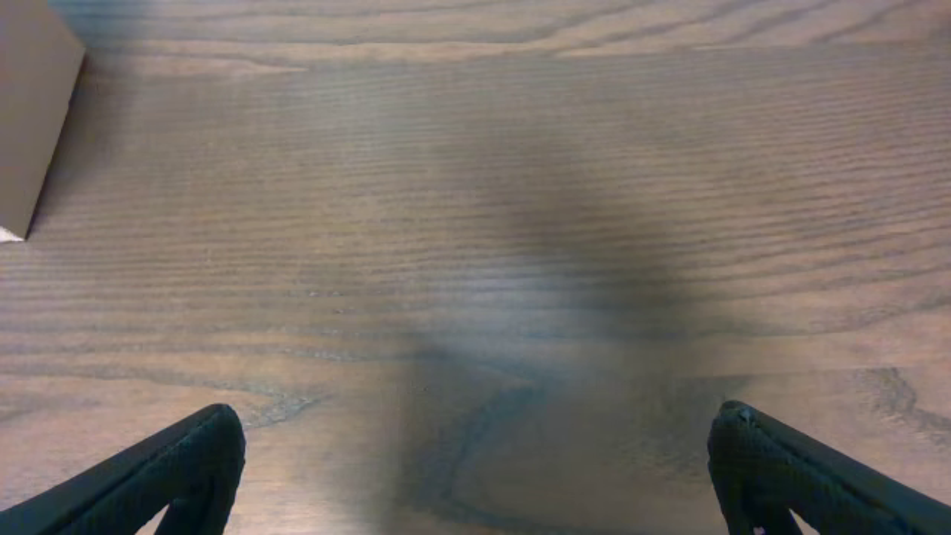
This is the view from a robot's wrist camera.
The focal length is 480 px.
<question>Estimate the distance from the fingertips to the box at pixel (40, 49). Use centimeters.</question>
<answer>30.1 centimeters</answer>
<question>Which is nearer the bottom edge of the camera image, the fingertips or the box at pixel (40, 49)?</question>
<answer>the fingertips</answer>
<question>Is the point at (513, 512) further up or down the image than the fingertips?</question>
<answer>down</answer>
